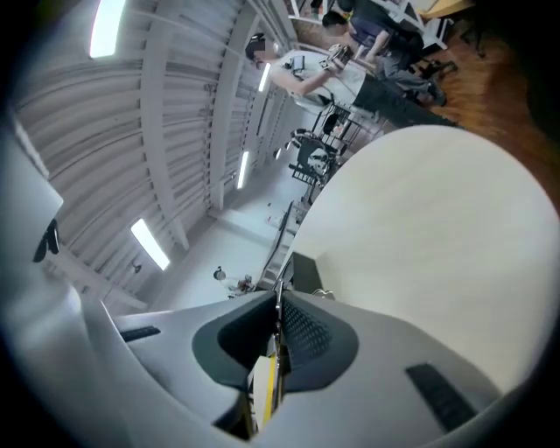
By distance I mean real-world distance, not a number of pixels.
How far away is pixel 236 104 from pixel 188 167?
153.9cm

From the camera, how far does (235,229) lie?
370.9 centimetres

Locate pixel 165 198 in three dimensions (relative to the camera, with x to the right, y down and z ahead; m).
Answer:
(-1.846, -0.383, 1.733)

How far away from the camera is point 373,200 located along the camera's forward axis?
0.888 feet

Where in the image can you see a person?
[306, 66]

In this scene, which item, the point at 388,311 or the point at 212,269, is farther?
the point at 212,269

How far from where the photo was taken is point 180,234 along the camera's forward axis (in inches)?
93.41

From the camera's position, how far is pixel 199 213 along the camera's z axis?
2.963m

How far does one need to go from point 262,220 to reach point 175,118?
307.5 cm

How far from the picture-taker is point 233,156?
2.795 meters

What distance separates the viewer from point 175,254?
8.123ft

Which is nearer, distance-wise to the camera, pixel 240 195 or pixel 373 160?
pixel 373 160

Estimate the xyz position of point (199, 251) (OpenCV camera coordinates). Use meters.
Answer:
(-2.046, 0.759, 3.008)

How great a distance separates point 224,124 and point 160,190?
164.9 centimetres

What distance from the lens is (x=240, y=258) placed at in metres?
3.329

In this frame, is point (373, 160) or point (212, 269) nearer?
point (373, 160)

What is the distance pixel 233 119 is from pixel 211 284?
359.7 centimetres

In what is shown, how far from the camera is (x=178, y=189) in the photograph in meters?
1.768

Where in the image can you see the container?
(304,271)
